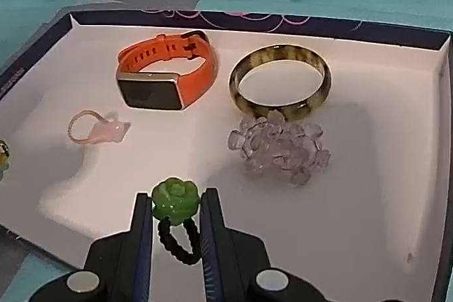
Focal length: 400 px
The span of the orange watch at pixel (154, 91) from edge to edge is 6 cm.
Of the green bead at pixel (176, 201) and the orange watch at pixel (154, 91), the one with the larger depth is the orange watch.
